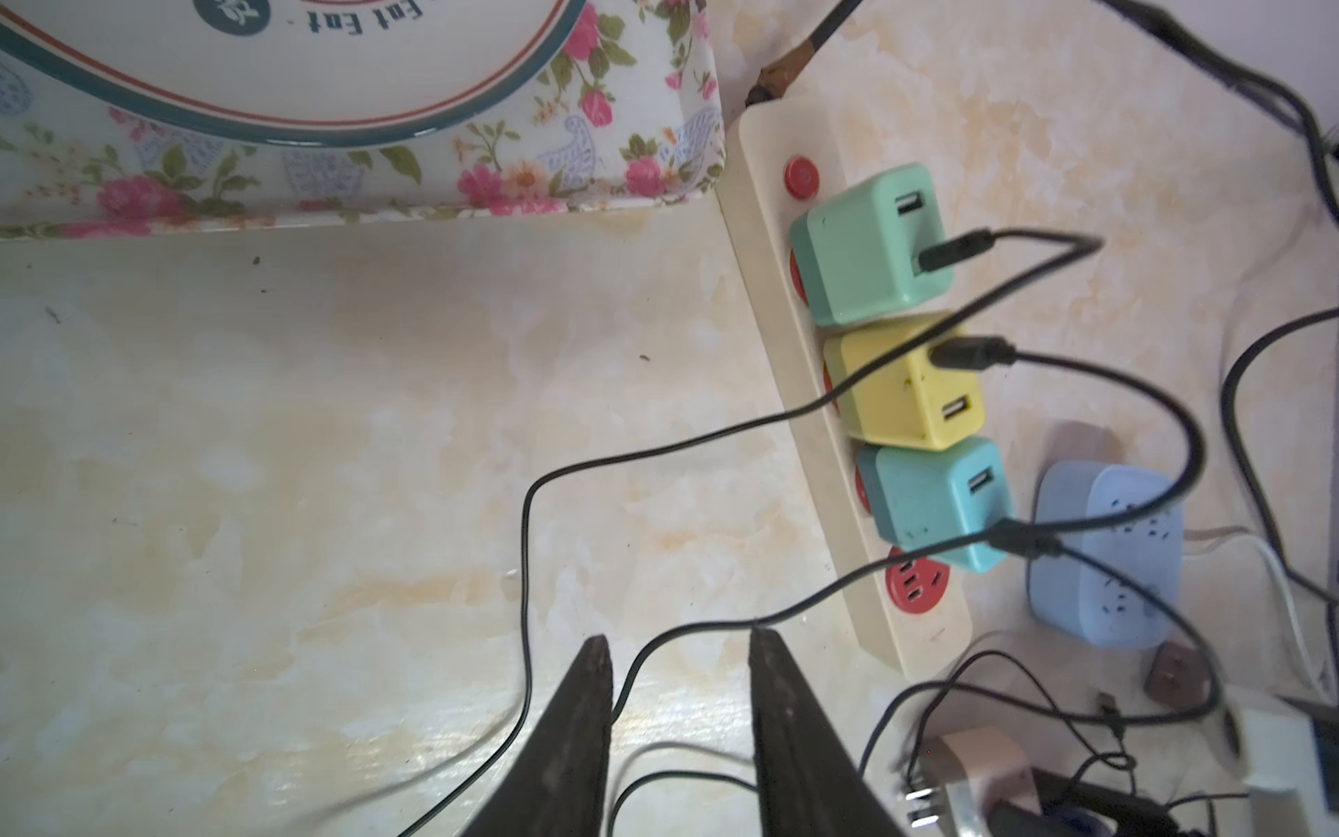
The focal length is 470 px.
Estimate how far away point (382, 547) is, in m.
0.165
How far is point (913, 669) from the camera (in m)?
0.215
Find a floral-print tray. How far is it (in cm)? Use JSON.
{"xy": [607, 134], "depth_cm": 19.2}
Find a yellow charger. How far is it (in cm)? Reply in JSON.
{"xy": [918, 405], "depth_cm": 15.3}
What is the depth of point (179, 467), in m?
0.146
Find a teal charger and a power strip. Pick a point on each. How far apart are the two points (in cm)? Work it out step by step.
Teal charger: at (858, 239), depth: about 15.5 cm
Power strip: at (783, 129), depth: about 19.3 cm
Gap across the image: about 5.7 cm
Depth gap = 19.3 - 15.5 = 3.8 cm
Distance = sqrt(gap across the image^2 + depth gap^2) = sqrt(5.7^2 + 3.8^2) = 6.9 cm
